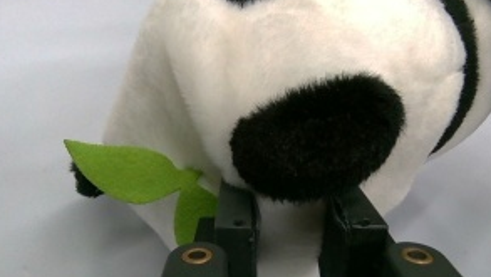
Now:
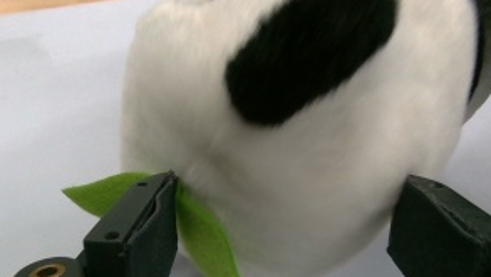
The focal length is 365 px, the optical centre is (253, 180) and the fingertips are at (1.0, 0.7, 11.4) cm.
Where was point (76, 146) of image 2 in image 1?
[60, 90]
